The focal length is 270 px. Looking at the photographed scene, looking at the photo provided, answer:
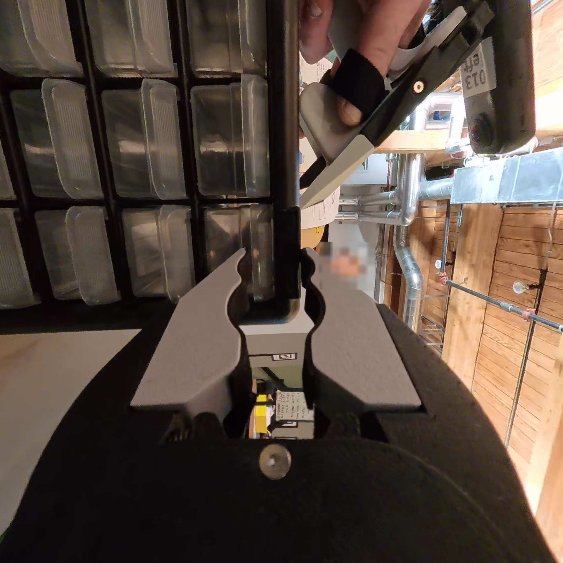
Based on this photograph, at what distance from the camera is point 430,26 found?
2.178 m

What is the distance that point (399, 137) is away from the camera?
2.654m

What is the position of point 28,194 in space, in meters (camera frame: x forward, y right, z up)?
(0.144, -0.139, 0.048)

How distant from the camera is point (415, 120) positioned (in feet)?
9.344

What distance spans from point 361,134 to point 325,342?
147mm

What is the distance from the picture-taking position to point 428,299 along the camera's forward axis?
14.513 ft

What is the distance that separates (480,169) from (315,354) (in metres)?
2.809

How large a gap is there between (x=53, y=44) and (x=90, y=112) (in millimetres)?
28

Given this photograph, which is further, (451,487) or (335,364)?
(335,364)

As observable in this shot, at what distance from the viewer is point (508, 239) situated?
2925 millimetres

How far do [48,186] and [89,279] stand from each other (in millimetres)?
55

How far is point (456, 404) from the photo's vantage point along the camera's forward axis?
0.212 feet

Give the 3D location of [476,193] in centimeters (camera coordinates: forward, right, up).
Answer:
(223.8, 161.6, 73.3)

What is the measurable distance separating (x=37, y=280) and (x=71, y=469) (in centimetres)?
14.9

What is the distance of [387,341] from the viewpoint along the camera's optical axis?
0.264 feet

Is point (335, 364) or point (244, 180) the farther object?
point (244, 180)

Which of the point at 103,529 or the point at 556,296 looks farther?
the point at 556,296

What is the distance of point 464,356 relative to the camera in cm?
337.4

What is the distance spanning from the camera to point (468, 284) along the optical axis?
3.136m

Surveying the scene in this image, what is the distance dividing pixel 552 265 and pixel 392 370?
135.21 inches

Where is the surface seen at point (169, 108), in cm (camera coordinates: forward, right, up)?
(13.3, -5.7, 8.8)

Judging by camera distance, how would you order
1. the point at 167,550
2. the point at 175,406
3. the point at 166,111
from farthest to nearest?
1. the point at 166,111
2. the point at 175,406
3. the point at 167,550

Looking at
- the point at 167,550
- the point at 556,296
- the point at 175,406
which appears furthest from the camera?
the point at 556,296
